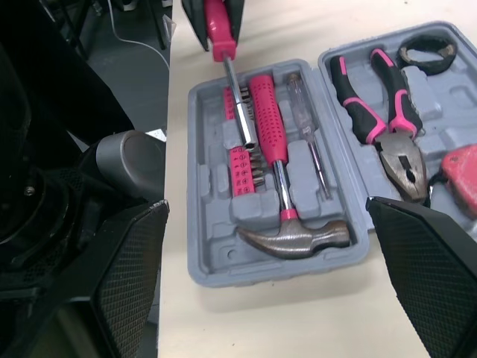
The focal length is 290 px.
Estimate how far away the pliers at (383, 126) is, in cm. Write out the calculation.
Real size ≈ 4.7 cm
Edges: (357, 137), (416, 113)
Apparent size = √((416 - 357)² + (137 - 113)²) = 64 px
Depth = focal length · real size / apparent size = 290 · 4.7 / 64 = 21.3 cm
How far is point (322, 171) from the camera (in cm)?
21.6
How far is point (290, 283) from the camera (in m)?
0.190
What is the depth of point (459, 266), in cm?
5.9
